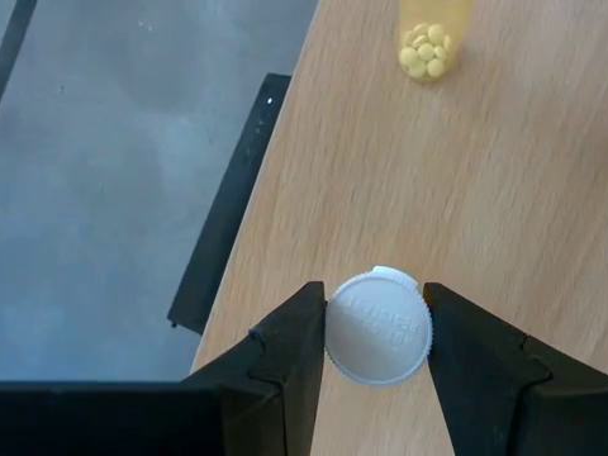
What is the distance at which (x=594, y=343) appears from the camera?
0.436 feet

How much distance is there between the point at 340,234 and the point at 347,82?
0.060 m

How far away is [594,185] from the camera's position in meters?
0.137

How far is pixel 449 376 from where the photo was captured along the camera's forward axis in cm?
8.4

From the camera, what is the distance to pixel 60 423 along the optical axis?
36mm

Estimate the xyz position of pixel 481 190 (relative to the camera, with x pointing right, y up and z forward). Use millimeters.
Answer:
(65, 14, 145)

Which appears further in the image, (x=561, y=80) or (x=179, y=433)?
(x=561, y=80)

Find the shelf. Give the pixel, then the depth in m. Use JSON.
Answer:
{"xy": [544, 190], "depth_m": 0.141}

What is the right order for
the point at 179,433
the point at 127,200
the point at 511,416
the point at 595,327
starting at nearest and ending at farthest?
the point at 179,433 → the point at 511,416 → the point at 595,327 → the point at 127,200

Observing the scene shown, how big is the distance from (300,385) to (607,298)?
0.125 metres

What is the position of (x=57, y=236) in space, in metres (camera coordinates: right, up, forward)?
(-0.542, -0.019, 0.959)

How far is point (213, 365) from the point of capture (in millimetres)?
64

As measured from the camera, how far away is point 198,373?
0.205 feet

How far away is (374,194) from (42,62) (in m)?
1.138

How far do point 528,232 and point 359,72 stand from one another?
89 millimetres

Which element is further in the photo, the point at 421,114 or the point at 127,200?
the point at 127,200

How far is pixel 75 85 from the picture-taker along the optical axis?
98.8 cm

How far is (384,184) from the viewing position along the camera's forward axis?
6.03 inches
